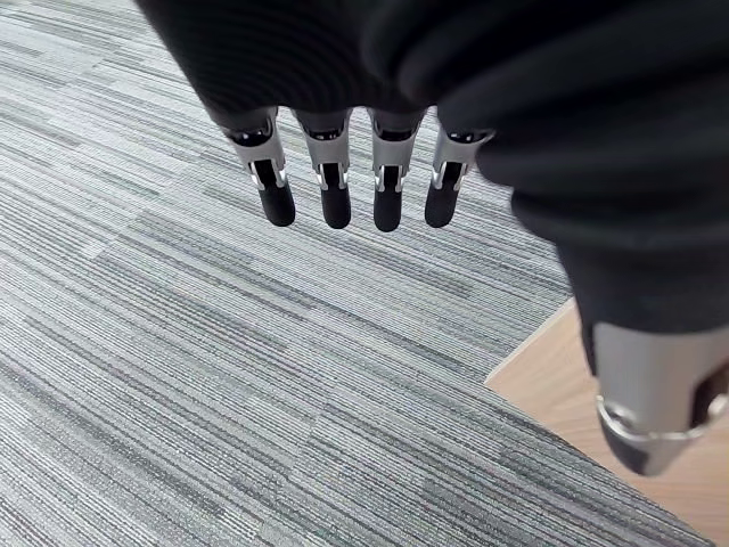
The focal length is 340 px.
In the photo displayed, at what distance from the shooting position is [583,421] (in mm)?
337

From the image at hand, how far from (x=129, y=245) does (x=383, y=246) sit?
43.1cm

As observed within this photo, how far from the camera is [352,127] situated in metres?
0.752

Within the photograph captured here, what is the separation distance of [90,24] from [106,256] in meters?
0.830

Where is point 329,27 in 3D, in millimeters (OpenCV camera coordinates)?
(-7, -39, 53)

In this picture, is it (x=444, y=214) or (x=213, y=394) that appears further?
(x=213, y=394)

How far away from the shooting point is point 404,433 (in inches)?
17.62

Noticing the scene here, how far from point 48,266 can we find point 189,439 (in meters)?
0.394

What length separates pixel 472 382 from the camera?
0.481 meters

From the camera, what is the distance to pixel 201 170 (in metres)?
0.683

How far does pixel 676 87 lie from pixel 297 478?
0.479 metres

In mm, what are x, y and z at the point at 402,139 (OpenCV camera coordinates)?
(9, -50, 121)

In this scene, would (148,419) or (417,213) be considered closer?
(148,419)

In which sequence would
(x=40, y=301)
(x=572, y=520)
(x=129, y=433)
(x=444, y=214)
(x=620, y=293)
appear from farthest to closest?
(x=40, y=301)
(x=129, y=433)
(x=572, y=520)
(x=444, y=214)
(x=620, y=293)

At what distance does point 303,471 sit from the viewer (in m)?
0.426

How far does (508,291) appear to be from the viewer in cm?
55.5

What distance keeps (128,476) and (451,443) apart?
0.396 metres

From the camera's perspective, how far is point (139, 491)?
0.412 metres

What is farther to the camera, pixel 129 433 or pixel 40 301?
pixel 40 301

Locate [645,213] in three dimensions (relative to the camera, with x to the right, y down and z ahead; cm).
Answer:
(2.6, -0.7, 3.4)

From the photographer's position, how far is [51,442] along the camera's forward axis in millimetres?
436

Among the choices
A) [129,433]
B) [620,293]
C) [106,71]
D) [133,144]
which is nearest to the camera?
[620,293]

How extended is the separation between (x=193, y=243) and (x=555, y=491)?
25.20 inches
